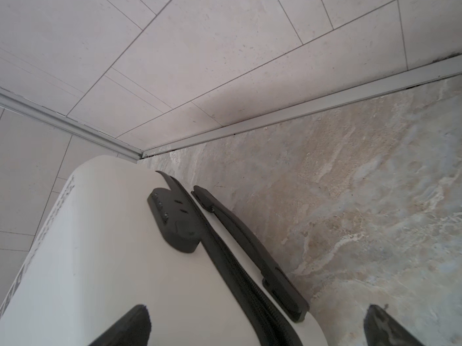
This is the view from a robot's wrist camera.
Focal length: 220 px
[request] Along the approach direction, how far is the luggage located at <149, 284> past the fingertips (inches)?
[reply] 1.8 inches
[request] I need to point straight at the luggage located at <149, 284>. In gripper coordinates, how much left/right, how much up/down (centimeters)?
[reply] 6.6 centimeters to the left; 3.0 centimeters down
